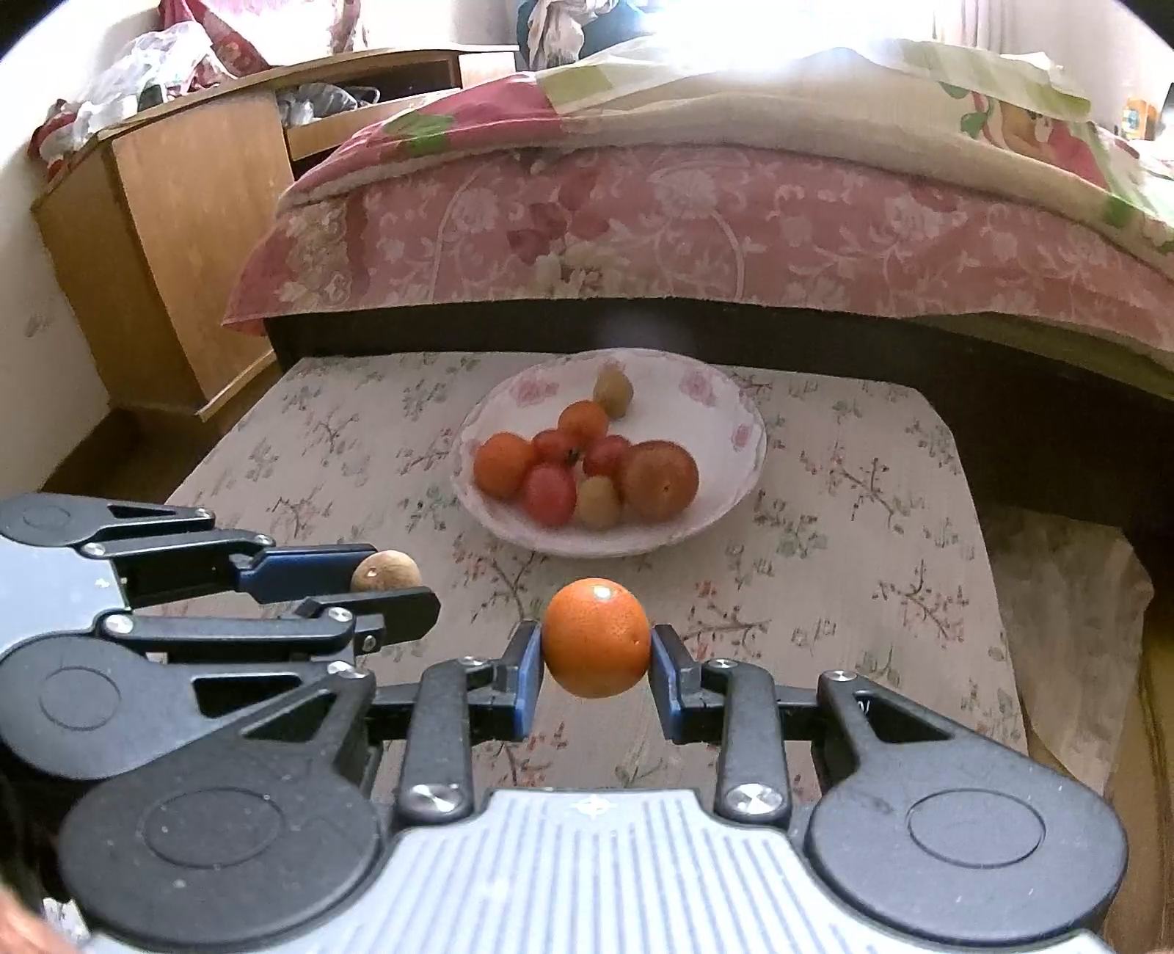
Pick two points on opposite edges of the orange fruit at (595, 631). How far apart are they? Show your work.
Actual size ≈ 3.1 cm
Edges: (594, 578), (598, 697)
Size in the image = √((598 - 594)² + (697 - 578)²) = 119 px
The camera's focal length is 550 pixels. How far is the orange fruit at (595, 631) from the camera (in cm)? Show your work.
Depth = focal length × actual size / size in the image = 550 × 3.1 / 119 = 14.3 cm
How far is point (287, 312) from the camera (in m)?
0.44
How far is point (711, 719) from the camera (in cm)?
9.5
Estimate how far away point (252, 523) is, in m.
0.34
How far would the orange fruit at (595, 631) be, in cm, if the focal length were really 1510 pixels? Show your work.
Depth = focal length × actual size / size in the image = 1510 × 3.1 / 119 = 39.3 cm
